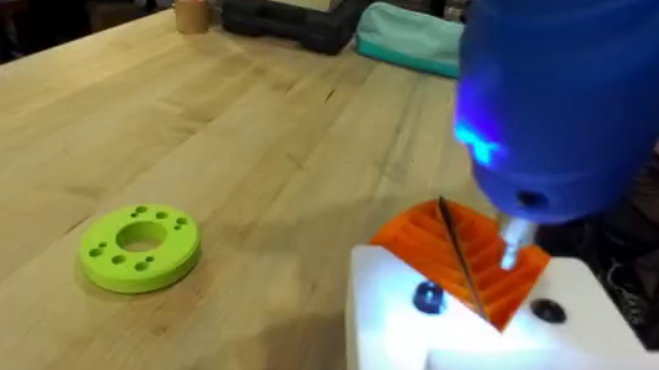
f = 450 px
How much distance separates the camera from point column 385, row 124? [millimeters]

593 mm

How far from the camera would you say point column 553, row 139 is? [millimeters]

108 mm

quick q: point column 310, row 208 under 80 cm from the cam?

yes

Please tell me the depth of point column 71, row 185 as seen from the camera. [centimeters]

41.5 cm

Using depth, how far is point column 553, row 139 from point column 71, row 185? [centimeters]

42.3 cm

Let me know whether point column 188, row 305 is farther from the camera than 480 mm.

no

